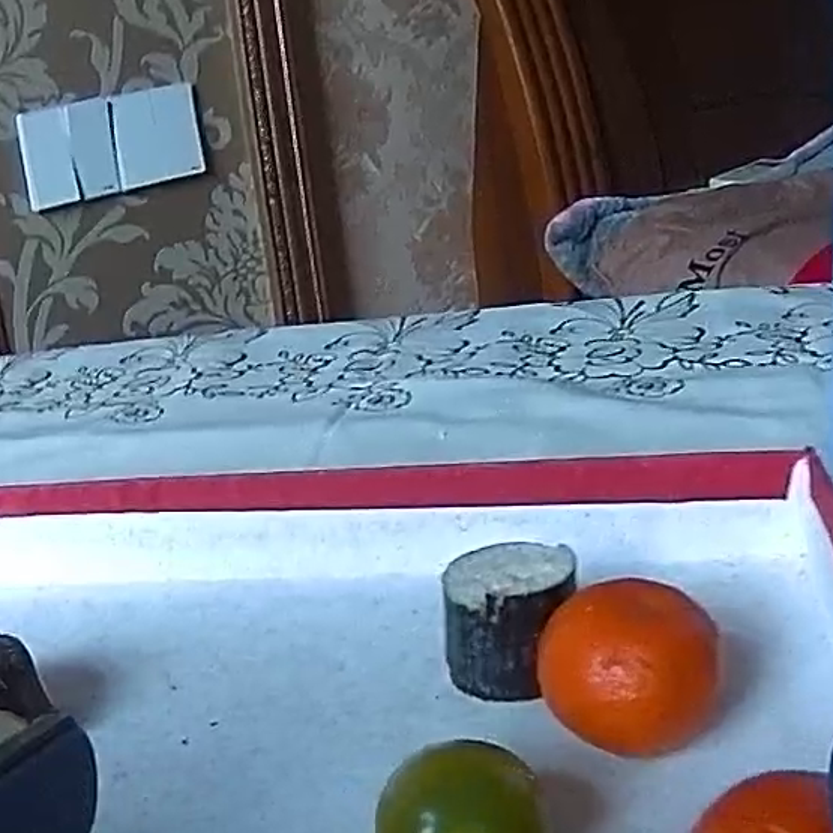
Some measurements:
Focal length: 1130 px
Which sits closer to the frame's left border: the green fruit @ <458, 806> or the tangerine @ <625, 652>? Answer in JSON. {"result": "the green fruit"}
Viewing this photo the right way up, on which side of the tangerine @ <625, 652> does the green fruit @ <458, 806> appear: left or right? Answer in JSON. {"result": "left"}
